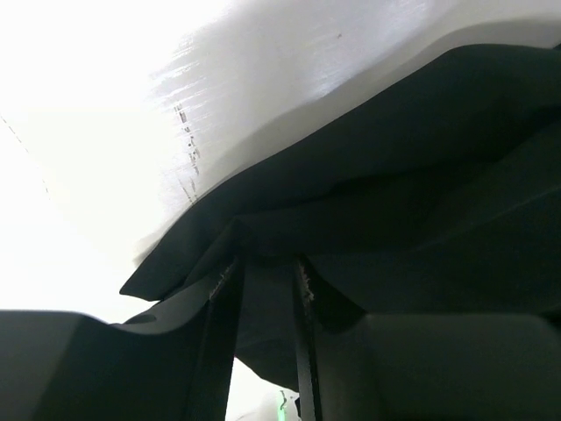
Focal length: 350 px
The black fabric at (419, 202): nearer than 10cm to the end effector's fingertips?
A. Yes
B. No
A.
